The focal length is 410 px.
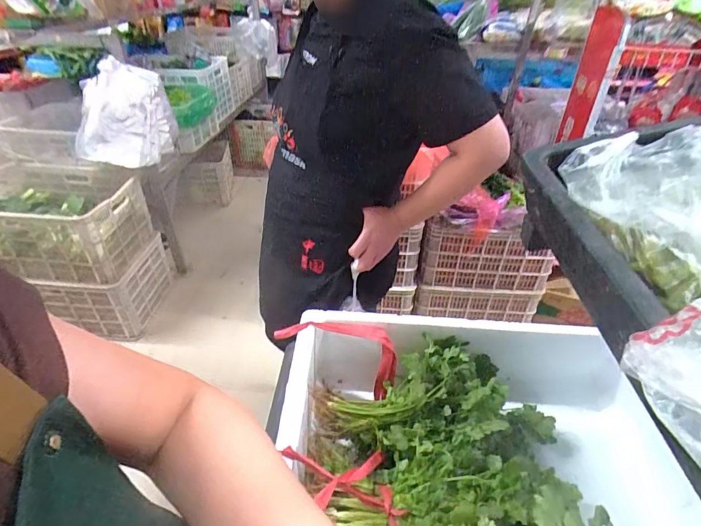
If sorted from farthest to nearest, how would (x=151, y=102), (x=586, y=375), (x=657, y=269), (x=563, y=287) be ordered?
(x=563, y=287), (x=151, y=102), (x=586, y=375), (x=657, y=269)

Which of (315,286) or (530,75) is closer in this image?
(315,286)

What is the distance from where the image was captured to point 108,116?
1.535m

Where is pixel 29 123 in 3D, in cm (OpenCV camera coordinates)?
(-137.7, -59.5, 173.8)

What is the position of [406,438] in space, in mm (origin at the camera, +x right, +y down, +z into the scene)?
(82, 258, 596)

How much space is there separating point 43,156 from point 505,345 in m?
1.905

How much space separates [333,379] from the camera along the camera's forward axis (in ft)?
2.568

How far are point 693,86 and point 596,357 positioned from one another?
4.204 ft

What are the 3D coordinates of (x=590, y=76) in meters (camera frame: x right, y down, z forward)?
(0.783, -0.606, 1.322)

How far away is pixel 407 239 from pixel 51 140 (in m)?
1.498

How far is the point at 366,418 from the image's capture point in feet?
2.097

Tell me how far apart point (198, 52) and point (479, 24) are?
5.721 feet

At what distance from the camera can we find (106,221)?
4.997 feet

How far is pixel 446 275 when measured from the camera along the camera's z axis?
1.622m

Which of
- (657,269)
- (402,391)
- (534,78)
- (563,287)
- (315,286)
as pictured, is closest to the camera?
(657,269)

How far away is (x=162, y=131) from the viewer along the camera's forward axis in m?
1.628

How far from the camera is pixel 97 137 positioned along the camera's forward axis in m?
1.578

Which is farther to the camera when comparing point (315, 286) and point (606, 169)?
point (315, 286)

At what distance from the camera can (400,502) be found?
1.647 feet

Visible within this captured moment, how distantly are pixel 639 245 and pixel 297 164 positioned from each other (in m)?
0.648

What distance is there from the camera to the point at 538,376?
0.771 metres

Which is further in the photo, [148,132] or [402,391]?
[148,132]

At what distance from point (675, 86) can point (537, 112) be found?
626 mm
